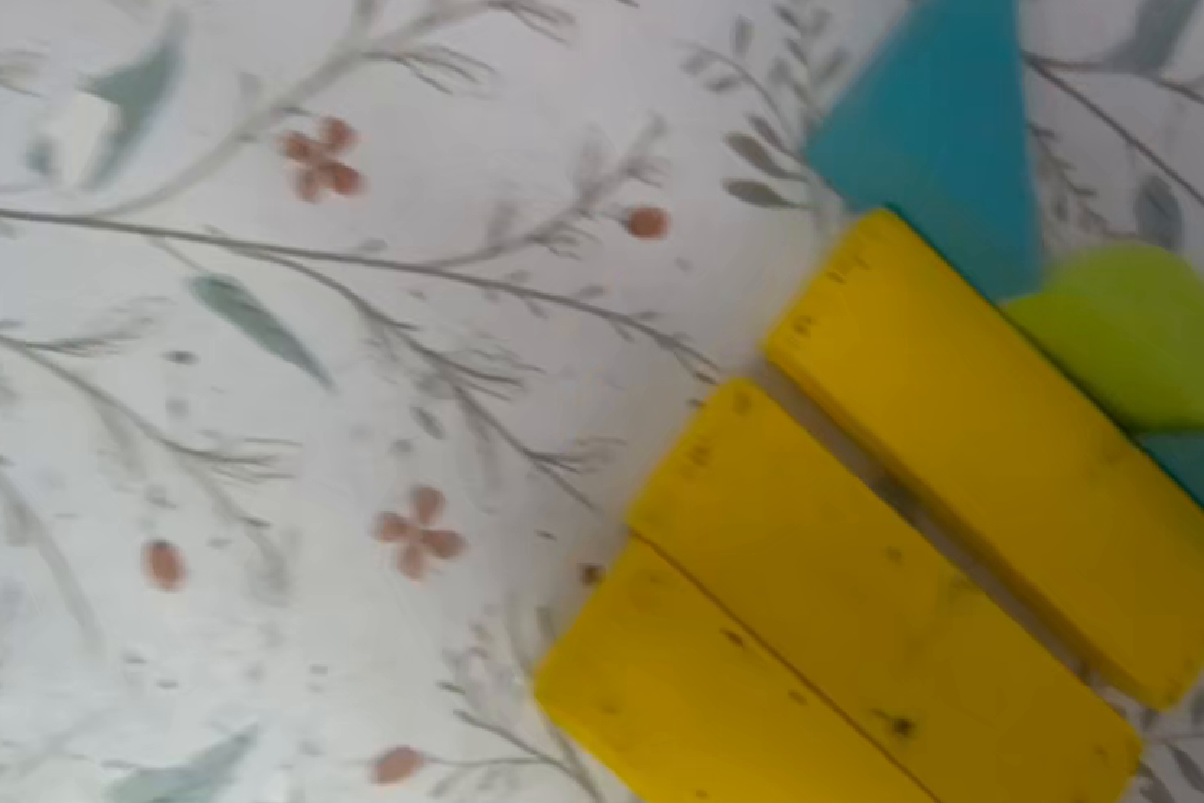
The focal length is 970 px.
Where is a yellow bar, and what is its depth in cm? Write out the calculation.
Pixel: (913, 363)
Edge pixels: (953, 527), (1082, 395)
Size in pixels = sqrt((1082 - 953)^2 + (527 - 395)^2) = 185 px
True size ≈ 3.1 cm
Depth = focal length * true size / size in pixels = 970 * 3.1 / 185 = 16.3 cm
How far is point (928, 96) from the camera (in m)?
0.153
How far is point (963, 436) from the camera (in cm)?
16.5
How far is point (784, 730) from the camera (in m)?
0.157
